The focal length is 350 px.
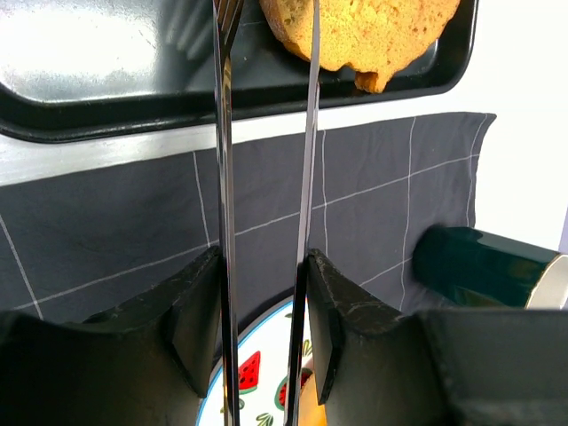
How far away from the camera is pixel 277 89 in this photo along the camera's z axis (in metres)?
0.220

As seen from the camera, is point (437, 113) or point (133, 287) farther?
point (437, 113)

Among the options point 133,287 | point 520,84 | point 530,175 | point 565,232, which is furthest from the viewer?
point 565,232

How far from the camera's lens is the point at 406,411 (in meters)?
0.038

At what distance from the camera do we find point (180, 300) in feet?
0.285

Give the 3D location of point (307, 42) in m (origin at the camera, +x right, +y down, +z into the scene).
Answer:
(0.017, -0.100, 0.199)

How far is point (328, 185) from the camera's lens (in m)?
0.266

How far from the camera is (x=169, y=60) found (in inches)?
7.28

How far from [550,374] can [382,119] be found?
272 mm

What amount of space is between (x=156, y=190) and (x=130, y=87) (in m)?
0.056

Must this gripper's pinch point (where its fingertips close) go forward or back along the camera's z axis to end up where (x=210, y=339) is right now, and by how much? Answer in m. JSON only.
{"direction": "back", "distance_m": 0.037}

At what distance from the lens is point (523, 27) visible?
35.0 cm

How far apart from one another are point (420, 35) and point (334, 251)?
165mm

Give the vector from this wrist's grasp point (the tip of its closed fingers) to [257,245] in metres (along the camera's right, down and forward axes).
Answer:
(-0.008, 0.004, 0.096)

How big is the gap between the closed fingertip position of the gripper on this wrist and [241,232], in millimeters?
89

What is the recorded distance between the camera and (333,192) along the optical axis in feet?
0.886

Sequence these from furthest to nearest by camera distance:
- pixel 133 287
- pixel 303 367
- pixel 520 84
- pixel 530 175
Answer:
1. pixel 530 175
2. pixel 520 84
3. pixel 303 367
4. pixel 133 287

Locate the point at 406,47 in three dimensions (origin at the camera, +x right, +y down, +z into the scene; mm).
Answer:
(81, -106, 216)

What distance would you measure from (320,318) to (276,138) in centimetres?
16.3

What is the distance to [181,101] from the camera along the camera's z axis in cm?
18.7

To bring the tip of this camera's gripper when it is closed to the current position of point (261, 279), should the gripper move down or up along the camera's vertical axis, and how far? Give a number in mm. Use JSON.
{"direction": "down", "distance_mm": 29}

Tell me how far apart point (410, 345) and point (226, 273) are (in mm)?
103

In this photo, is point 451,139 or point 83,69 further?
point 451,139

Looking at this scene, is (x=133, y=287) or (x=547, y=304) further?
(x=547, y=304)

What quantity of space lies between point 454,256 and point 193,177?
24.4 centimetres

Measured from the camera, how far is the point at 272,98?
21.0cm

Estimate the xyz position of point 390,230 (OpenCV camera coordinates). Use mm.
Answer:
(103, 13, 319)
